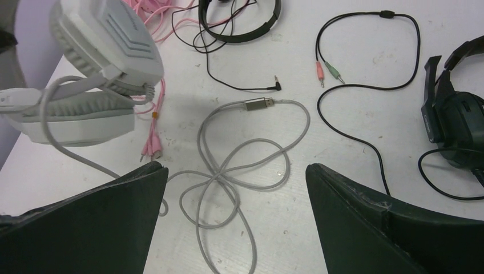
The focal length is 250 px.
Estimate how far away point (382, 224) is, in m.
0.072
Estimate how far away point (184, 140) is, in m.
0.447
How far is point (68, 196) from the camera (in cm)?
49.9
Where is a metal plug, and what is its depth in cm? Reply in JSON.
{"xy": [259, 104], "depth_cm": 41.0}
